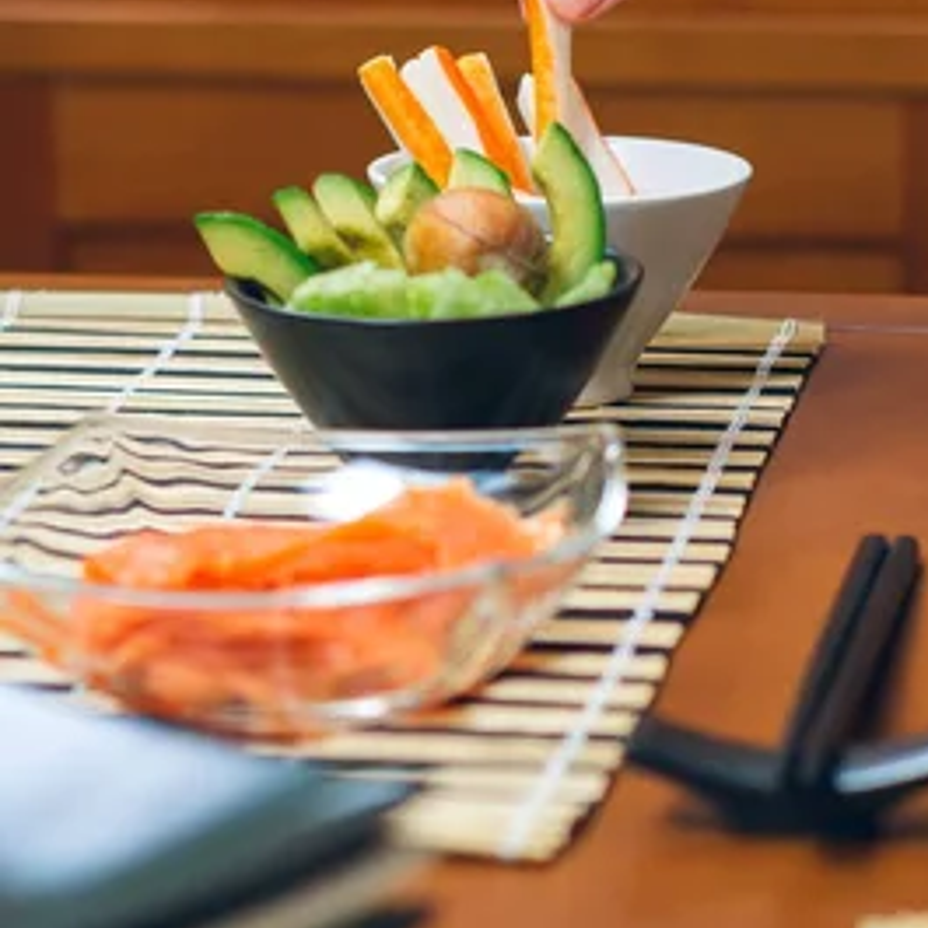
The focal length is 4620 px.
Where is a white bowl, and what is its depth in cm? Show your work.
Location: (649, 236)
Endpoints: (579, 400), (698, 145)
Size in pixels = sqrt((698 - 579)**2 + (400 - 145)**2) = 281 px
Physical size ~ 9.3 cm
Distance from the camera = focal length * physical size / size in pixels = 4620 * 9.3 / 281 = 152.9 cm
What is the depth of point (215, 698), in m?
1.19
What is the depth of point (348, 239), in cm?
145.8
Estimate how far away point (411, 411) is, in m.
1.39
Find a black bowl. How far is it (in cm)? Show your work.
Location: (435, 362)
Endpoints: (271, 365), (604, 351)
Size in pixels = sqrt((604 - 271)**2 + (365 - 351)**2) = 333 px
Physical size ~ 10.1 cm
Distance from the camera = focal length * physical size / size in pixels = 4620 * 10.1 / 333 = 140.1 cm
